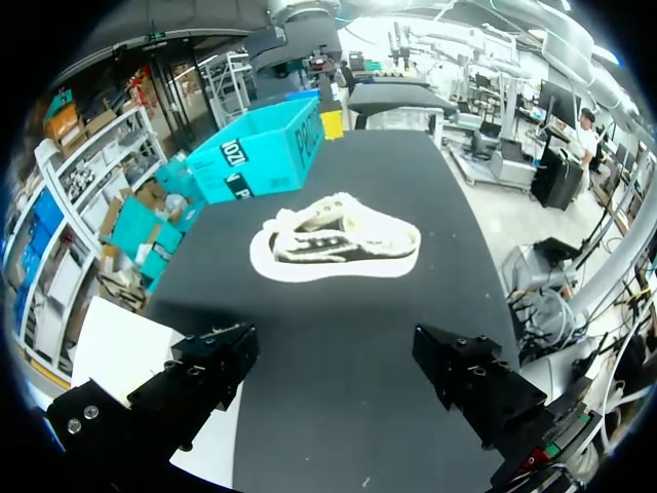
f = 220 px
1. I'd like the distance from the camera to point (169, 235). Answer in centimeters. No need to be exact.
104
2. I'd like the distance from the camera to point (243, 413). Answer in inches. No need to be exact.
8
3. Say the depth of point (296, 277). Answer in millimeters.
329
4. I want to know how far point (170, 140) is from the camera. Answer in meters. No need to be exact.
2.08
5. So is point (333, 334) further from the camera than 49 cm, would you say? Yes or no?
No
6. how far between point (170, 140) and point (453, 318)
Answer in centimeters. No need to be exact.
348
